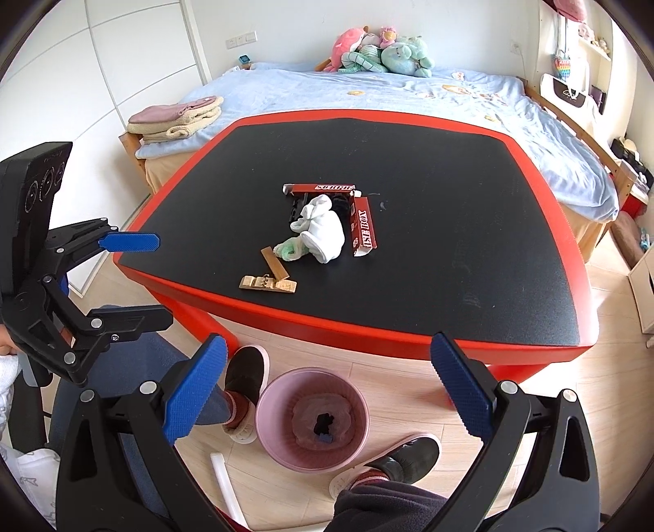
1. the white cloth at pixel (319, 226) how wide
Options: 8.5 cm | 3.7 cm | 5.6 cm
5.6 cm
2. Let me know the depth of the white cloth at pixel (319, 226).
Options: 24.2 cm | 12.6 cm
24.2 cm
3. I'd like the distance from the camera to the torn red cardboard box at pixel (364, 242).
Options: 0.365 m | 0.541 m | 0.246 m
0.246 m
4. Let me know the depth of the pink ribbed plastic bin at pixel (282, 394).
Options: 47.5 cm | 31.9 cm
47.5 cm
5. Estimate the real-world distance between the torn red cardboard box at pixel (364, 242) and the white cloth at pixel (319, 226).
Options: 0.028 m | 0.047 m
0.047 m
